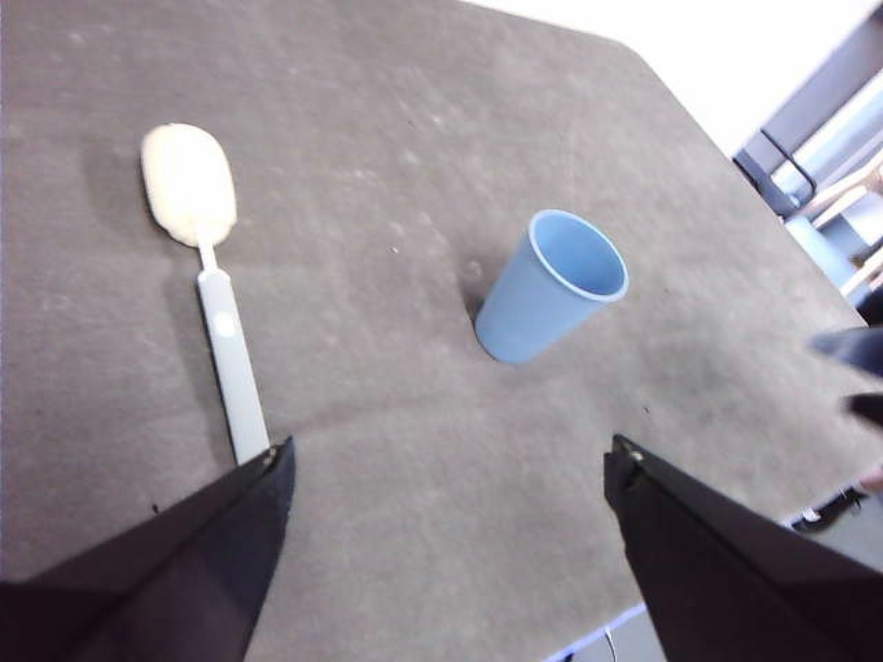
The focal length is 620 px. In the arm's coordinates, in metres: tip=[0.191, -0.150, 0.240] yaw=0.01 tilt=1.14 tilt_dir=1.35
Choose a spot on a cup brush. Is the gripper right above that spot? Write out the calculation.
Cup brush: at (209, 276)
Spot straight below the gripper: below the image
Offset right in the image ≈ -0.070 m
Offset up in the image ≈ 0.225 m
Image right, in the arm's axes = (cos(yaw), sin(yaw)) = (cos(0.01), sin(0.01)) = (1.000, 0.010)
Image up, in the arm's axes = (-sin(yaw), cos(yaw)) = (-0.010, 1.000)
Move = offset right * image right + offset up * image up = -0.070 * (1.000, 0.010) + 0.225 * (-0.010, 1.000) = (-0.072, 0.224) m
New position = tip + move = (0.191, -0.150) + (-0.072, 0.224) = (0.119, 0.074) m
Length of the move = sqrt((-0.072)^2 + 0.224^2) = 0.235 m
Lined up (within 0.02 m)? 0.235 >= 0.02, so no
